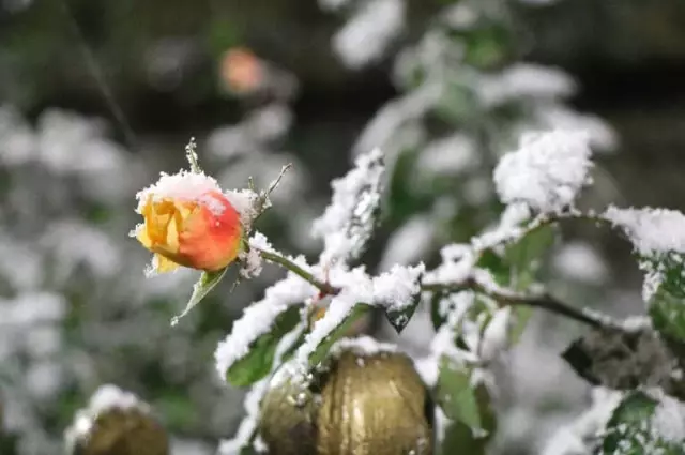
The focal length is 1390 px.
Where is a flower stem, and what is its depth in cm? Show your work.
Position in the image: (298, 271)
Endpoints: (253, 246), (336, 293)
Span in the image = sqrt((336 - 253)^2 + (293 - 246)^2) = 95 px
True span ≈ 3.5 cm
Depth = focal length * true span / span in the image = 1390 * 3.5 / 95 = 51.2 cm
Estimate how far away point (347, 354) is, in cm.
52.2
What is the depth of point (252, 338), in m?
0.54
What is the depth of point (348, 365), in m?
0.52
